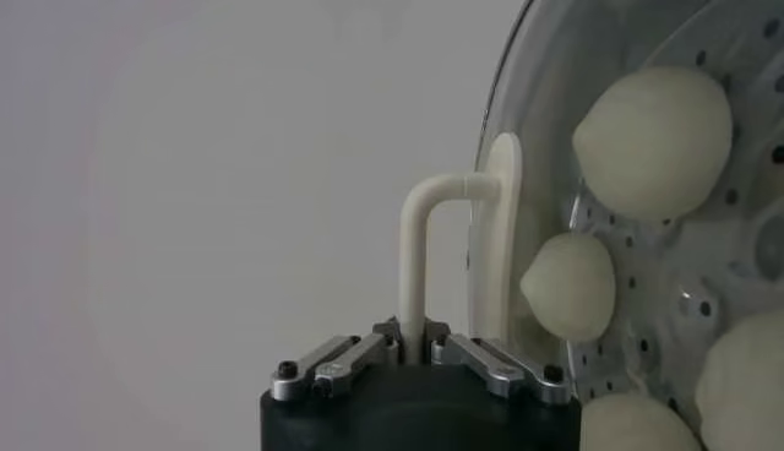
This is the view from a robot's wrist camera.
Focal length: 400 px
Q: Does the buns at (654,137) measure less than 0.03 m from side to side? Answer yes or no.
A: no
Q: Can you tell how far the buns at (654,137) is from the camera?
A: around 173 mm
